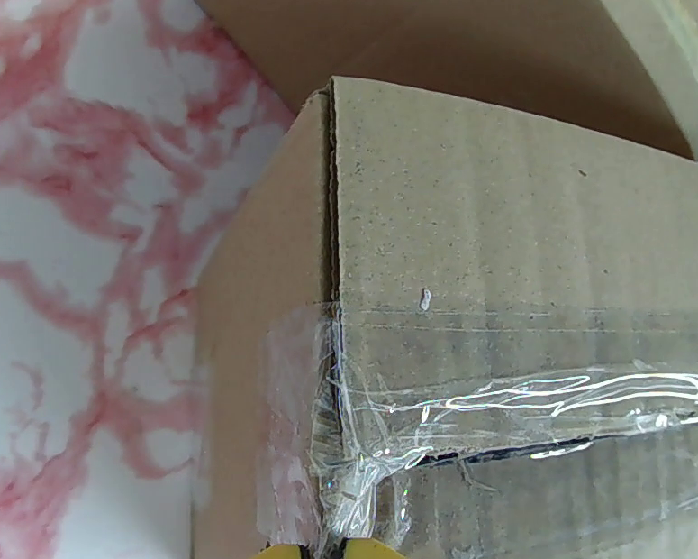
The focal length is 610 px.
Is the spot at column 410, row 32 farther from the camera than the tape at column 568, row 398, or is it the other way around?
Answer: The spot at column 410, row 32
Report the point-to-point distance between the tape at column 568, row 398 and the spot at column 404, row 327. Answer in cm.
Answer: 3.9 centimetres
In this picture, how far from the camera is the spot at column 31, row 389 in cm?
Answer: 20.2 centimetres
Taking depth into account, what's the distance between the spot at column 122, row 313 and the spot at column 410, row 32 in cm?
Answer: 15.6 centimetres
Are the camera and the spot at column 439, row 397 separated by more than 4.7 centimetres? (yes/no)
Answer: Yes
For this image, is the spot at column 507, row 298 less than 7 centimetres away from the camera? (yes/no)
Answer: No
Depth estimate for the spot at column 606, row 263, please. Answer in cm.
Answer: 12.4 centimetres
